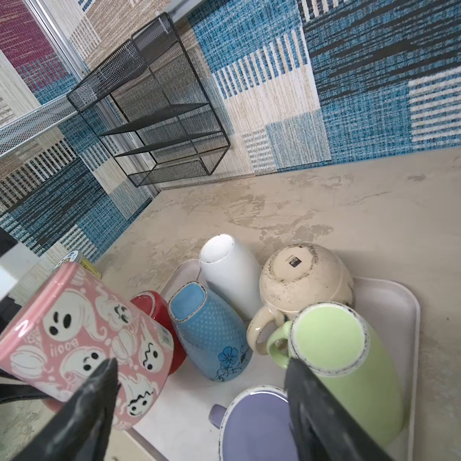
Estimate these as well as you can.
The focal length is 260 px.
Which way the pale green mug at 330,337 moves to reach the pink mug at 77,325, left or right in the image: left.
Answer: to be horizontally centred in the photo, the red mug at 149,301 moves right.
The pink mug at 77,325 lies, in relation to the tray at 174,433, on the left side of it in the image.
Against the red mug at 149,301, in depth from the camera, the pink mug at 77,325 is closer.
